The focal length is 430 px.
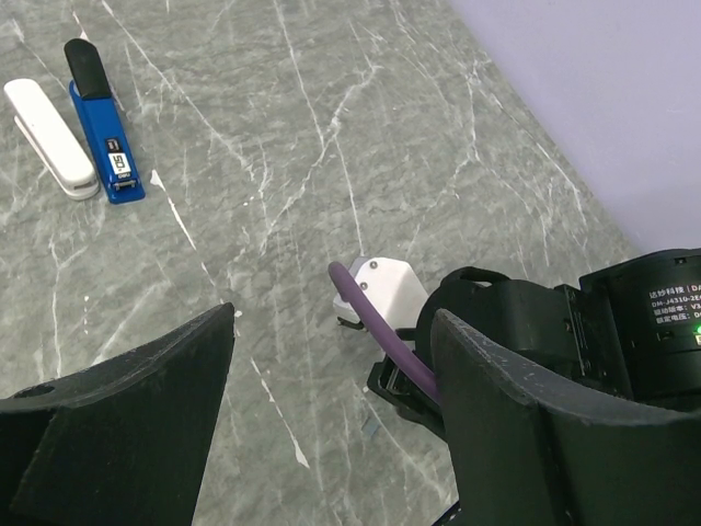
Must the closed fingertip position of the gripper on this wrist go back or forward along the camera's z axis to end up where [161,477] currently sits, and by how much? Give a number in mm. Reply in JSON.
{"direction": "back", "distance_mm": 56}

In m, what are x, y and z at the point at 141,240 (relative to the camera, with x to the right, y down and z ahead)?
(-0.194, -0.024, 0.400)

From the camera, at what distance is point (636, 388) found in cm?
21.1

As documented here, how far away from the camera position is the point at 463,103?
2.163 ft

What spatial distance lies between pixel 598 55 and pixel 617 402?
73.8 cm

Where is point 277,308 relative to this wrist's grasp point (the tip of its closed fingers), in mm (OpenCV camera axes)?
(-64, 24, 270)

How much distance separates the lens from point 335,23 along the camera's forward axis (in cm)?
63.0

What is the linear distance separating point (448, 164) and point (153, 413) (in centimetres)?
55.7

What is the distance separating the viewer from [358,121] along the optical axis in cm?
56.3

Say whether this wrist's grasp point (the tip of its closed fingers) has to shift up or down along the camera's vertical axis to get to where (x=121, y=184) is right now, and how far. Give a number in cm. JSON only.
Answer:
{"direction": "up", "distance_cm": 9.2}

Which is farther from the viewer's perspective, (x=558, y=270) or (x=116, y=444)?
(x=558, y=270)

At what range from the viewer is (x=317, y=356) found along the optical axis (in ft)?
1.356

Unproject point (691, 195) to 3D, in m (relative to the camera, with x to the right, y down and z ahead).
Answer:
(0.491, -0.100, 0.607)

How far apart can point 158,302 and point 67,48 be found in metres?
0.247

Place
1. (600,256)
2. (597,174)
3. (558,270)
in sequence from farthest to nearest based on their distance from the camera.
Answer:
(597,174), (600,256), (558,270)

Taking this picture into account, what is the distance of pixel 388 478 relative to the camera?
0.390m

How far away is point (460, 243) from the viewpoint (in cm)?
53.8

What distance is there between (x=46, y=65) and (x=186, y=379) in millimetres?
491

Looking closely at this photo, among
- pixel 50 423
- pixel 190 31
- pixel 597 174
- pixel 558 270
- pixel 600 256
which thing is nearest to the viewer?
pixel 50 423

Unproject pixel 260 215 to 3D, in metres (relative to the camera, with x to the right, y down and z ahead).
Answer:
(-0.094, -0.054, 0.455)

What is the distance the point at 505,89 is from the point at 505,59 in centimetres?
7.6

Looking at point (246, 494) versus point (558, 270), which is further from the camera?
point (558, 270)

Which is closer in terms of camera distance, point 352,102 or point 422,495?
point 422,495

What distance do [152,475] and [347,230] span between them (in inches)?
16.03

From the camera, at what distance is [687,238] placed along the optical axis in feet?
2.065

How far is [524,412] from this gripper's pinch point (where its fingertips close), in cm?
8.7

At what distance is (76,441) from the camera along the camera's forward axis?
64 mm
